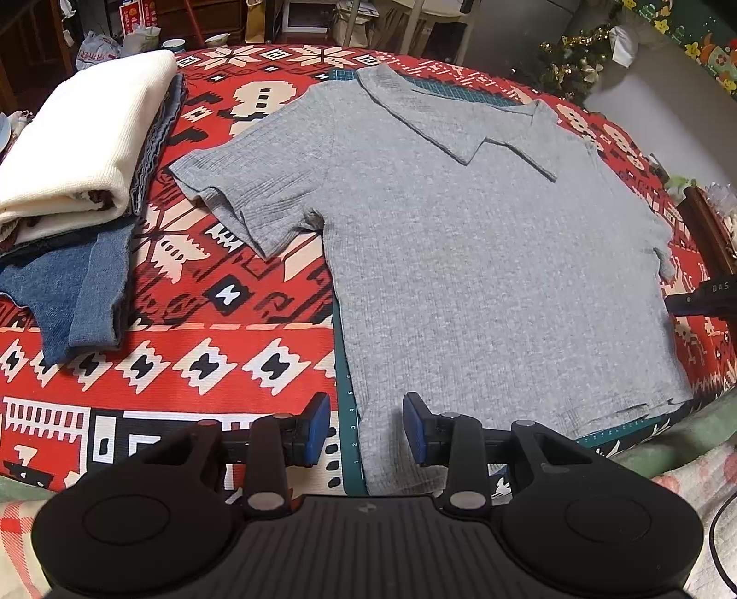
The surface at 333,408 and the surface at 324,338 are 4cm apart.
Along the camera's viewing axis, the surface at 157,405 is 17cm out.
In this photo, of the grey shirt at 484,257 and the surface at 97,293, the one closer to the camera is the surface at 97,293.
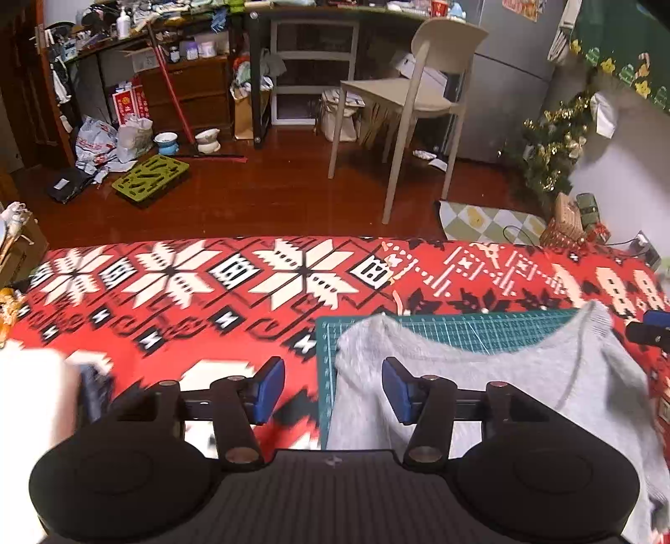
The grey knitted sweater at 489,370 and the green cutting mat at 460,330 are 5cm apart.
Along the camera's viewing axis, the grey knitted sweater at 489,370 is 22cm out.
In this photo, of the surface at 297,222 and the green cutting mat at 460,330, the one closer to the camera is the green cutting mat at 460,330.
